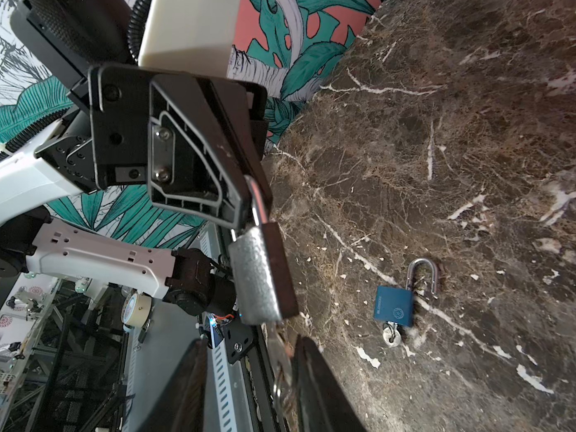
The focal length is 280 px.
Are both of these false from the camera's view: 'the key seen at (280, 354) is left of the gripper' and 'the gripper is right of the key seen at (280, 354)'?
yes
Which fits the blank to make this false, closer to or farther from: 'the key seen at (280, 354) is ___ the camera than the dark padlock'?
closer to
